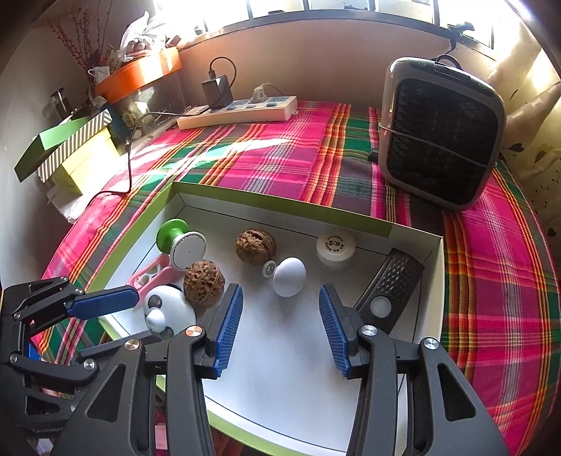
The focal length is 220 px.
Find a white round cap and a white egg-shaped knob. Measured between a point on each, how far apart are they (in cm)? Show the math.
White round cap: pixel (335, 247), depth ≈ 14.0 cm
White egg-shaped knob: pixel (289, 276), depth ≈ 13.0 cm
Difference across the image ≈ 3.5 cm
Depth difference = 14.0 − 13.0 = 1.0 cm
Straight-line distance = √(difference across the image² + depth difference²) = √(3.5² + 1.0²) = 3.6 cm
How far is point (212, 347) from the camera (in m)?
0.071
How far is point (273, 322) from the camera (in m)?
0.134
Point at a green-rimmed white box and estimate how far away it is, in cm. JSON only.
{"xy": [281, 205], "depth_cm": 15.9}
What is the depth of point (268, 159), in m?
0.253
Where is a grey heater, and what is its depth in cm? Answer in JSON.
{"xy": [442, 140], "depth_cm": 12.5}
